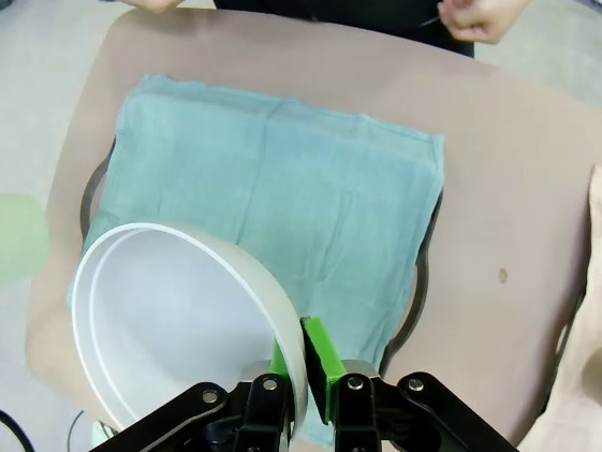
- How far is point [131, 248] from point [582, 63]? Give it in cm. Digits only.
= 169.7
- Of point [144, 212] and point [582, 63], which is a longer way from the camera?
= point [582, 63]
- Looking at this photo, what's the depth of point [132, 238]? Give it in cm. Digits only.
= 16.2
- How much extra distance from the camera does point [143, 412] have compared with point [372, 390]? Give it in cm. Digits only.
= 6.7
- I need to know which of point [355, 135] and point [131, 248] is farther from the camera.
= point [355, 135]
- Based on this photo, what's the distance between point [372, 390] and point [132, 238]? Give it in cm. Digits only.
= 11.9
